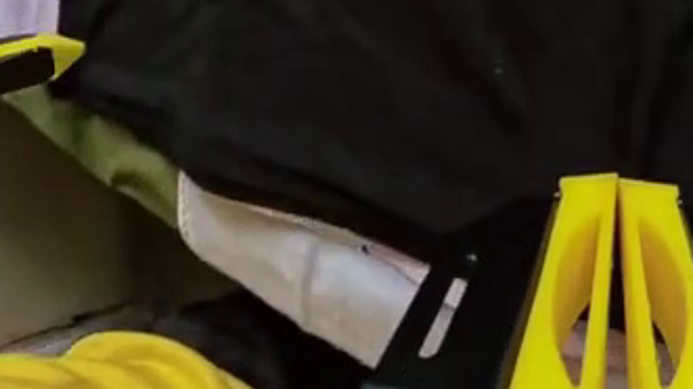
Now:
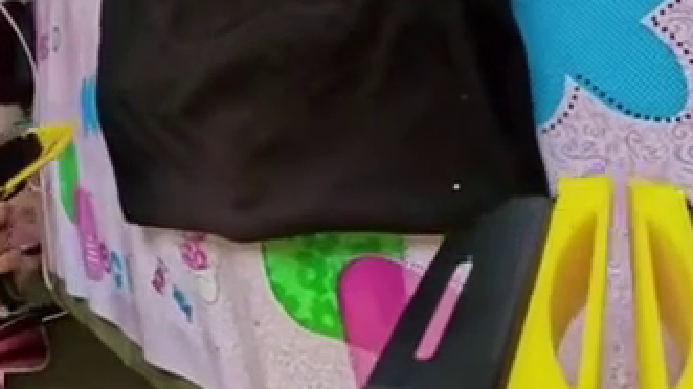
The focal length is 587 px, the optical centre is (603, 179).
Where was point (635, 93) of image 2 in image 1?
out of view
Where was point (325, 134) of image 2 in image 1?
out of view
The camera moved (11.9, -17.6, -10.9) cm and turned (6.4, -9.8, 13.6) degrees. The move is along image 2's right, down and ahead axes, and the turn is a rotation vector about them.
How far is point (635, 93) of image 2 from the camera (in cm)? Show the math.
Same point in image 1: out of view, so can't triangulate
Depth by eye ≈ 27.7 cm
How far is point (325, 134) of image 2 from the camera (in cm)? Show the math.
Same point in image 1: out of view, so can't triangulate
Depth by eye ≈ 36.5 cm
